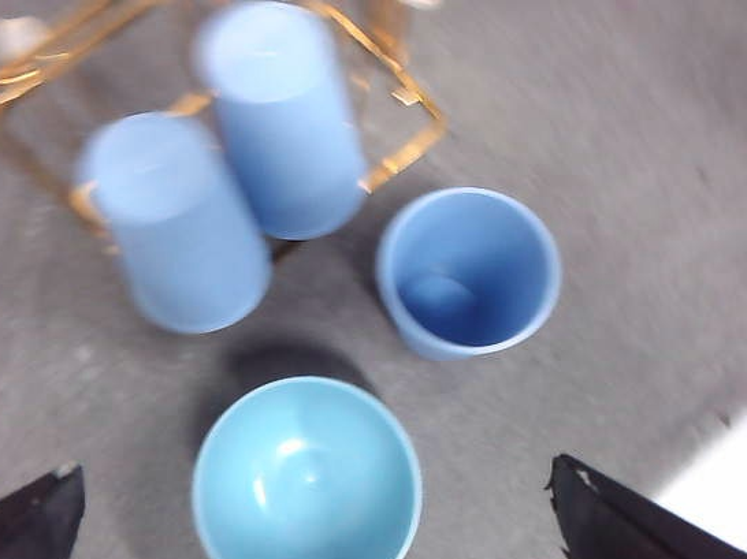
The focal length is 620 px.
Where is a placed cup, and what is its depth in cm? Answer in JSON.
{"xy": [468, 267], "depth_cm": 37.5}
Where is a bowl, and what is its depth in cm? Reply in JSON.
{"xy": [307, 479], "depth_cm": 37.9}
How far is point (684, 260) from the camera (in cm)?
40.5
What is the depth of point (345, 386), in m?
0.34
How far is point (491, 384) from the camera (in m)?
0.39
